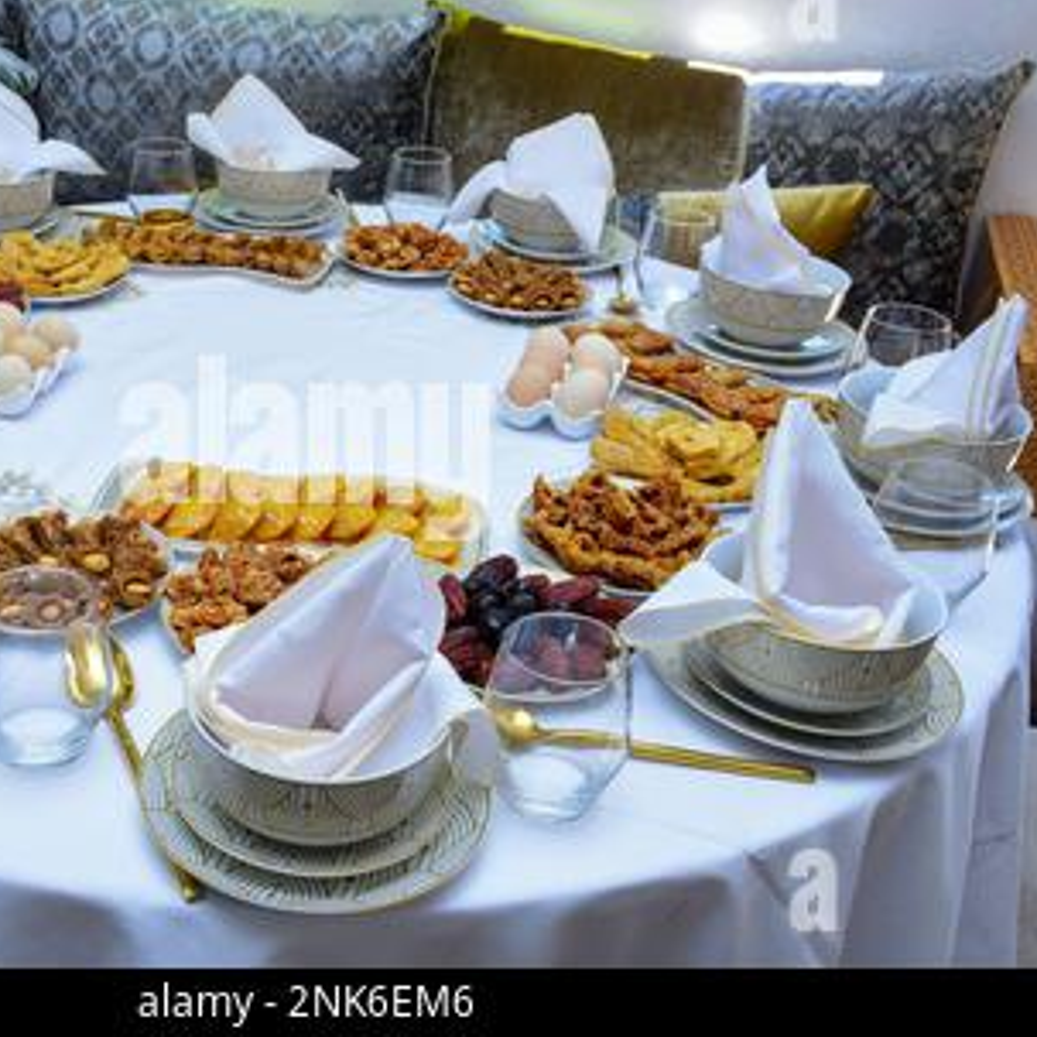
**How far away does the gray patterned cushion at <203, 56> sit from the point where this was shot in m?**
3.72 metres.

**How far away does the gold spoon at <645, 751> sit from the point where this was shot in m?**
1.80 metres.

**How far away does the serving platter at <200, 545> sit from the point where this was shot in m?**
2.04 metres.

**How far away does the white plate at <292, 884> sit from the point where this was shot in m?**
1.67 metres.

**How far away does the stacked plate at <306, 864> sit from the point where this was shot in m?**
1.68 metres.

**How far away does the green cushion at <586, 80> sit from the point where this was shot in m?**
3.56 metres.

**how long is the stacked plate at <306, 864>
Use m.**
0.23 metres.

